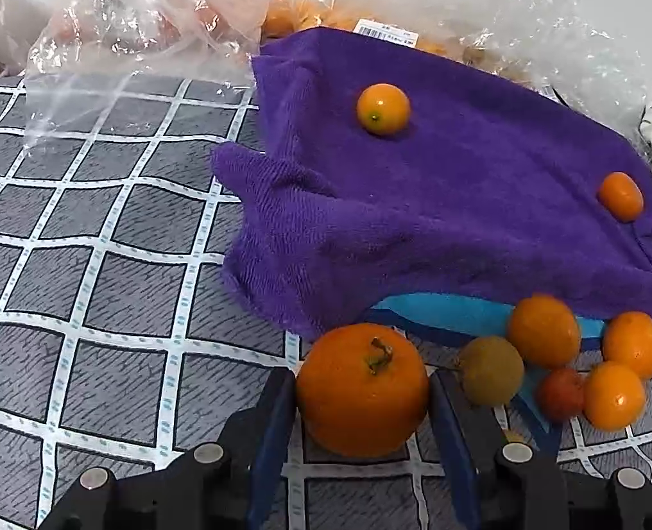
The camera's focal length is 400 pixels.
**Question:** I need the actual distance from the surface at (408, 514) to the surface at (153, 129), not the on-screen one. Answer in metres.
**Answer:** My estimate is 0.223 metres.

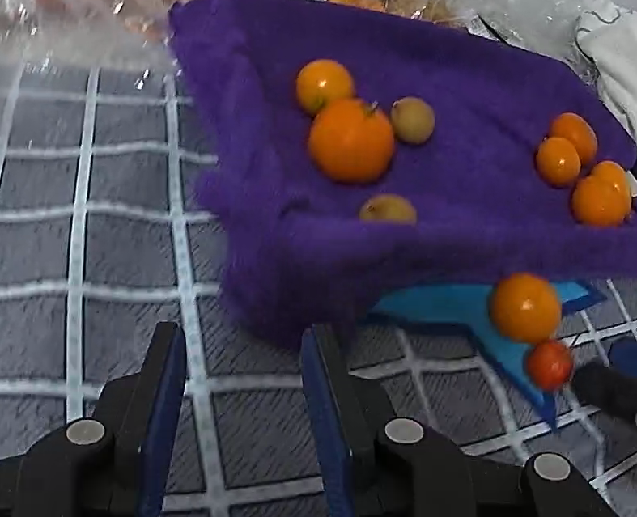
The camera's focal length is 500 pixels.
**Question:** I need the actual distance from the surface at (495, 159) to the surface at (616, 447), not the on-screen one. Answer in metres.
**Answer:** My estimate is 0.194 metres.

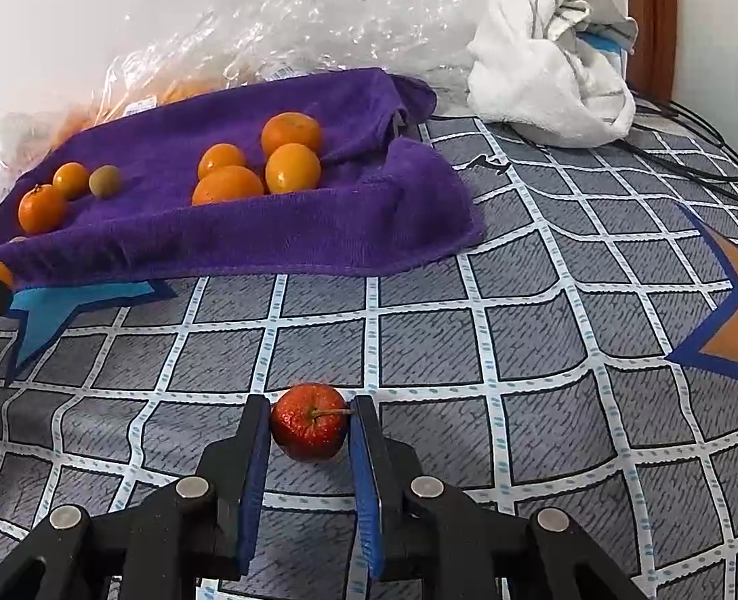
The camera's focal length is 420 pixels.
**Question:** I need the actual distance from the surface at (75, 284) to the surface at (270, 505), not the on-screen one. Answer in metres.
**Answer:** My estimate is 0.183 metres.

